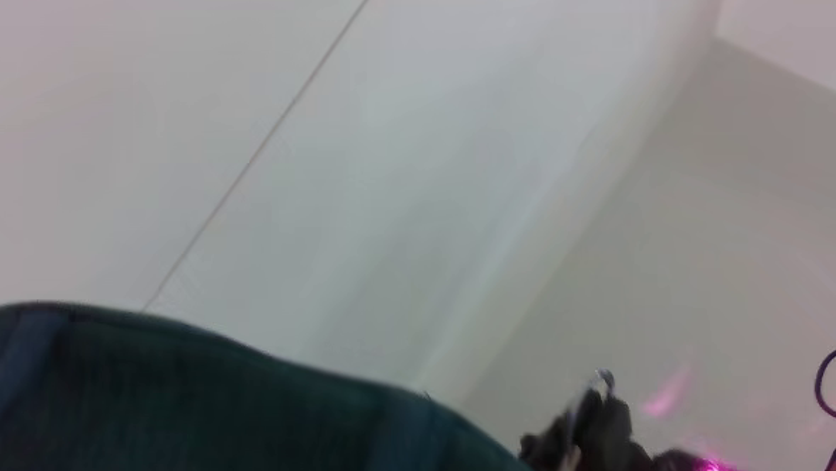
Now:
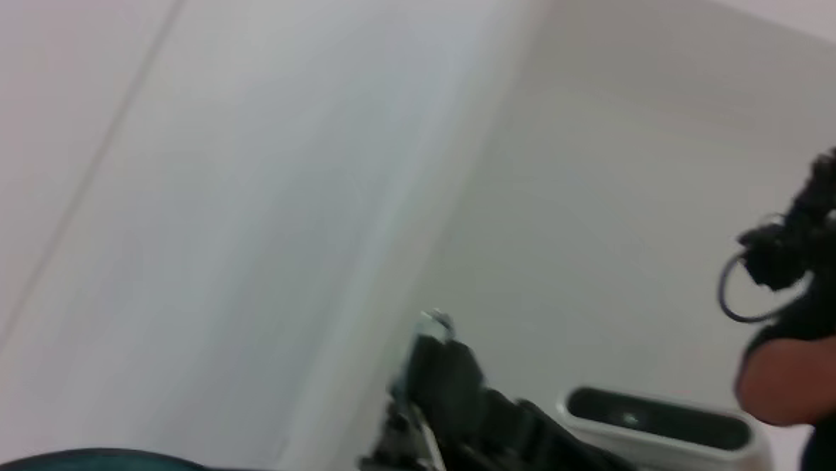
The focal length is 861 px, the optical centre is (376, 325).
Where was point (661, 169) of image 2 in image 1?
[773, 256]
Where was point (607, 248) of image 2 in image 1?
[706, 326]
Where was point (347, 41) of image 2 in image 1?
[481, 92]
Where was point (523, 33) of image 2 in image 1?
[652, 107]
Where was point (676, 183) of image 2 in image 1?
[787, 272]
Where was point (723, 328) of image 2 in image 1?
[815, 423]
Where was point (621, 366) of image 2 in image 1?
[704, 444]
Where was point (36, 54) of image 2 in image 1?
[218, 68]
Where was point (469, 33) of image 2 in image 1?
[598, 100]
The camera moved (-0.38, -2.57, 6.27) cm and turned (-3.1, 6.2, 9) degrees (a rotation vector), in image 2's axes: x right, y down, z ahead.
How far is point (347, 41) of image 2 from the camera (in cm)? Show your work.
Same point in image 1: (481, 92)
Lens distortion: small
Without the rotation = (481, 92) rotated by (3.1, -6.2, -9) degrees = (347, 36)
Disparity in y = 36 − 41 = -5 px, too small to triangulate
Estimated depth ≈ 81.6 cm
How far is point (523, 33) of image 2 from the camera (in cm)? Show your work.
Same point in image 1: (652, 107)
Lens distortion: small
Without the rotation = (652, 107) rotated by (3.1, -6.2, -9) degrees = (516, 30)
Disparity in x = 516 − 523 = -7 px, too small to triangulate
Estimated depth ≈ 138.7 cm
